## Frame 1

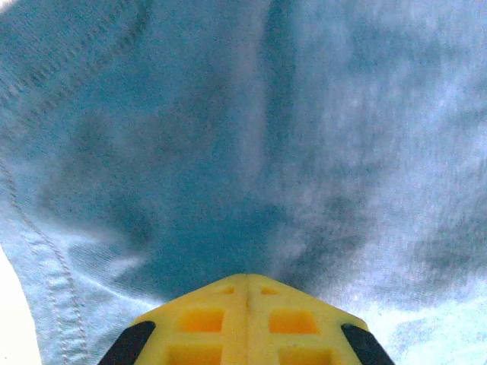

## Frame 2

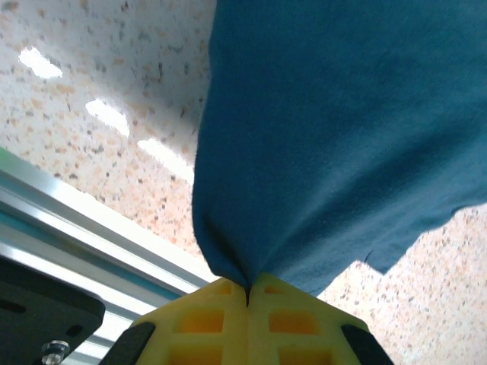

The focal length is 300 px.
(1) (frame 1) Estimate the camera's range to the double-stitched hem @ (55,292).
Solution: 10.3 centimetres
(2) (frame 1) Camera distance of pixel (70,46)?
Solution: 8.1 centimetres
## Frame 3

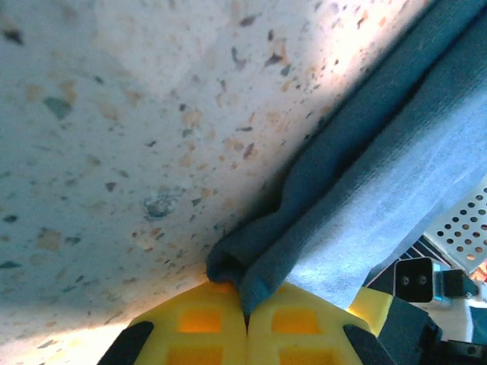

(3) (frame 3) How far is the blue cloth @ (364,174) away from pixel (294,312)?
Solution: 3.7 centimetres
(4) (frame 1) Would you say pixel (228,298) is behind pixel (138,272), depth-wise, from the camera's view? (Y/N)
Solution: N
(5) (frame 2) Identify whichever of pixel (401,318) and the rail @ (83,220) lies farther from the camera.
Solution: pixel (401,318)
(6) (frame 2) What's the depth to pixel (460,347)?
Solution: 29.0 centimetres
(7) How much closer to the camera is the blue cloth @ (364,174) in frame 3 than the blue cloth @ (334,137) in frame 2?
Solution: 5.6 centimetres
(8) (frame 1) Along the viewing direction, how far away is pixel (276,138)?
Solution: 9.2 centimetres
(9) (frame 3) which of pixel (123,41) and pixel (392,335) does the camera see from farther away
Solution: pixel (392,335)
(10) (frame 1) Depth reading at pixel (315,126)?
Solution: 9.0 centimetres
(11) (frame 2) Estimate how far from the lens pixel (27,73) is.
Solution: 10.4 centimetres
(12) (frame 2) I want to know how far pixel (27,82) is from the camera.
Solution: 10.5 centimetres
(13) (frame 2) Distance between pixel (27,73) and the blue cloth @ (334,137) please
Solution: 12.0 centimetres
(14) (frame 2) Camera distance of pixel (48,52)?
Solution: 10.2 centimetres
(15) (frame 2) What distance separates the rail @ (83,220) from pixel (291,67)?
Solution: 11.5 centimetres
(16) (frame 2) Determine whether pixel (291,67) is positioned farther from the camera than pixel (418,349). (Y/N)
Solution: N
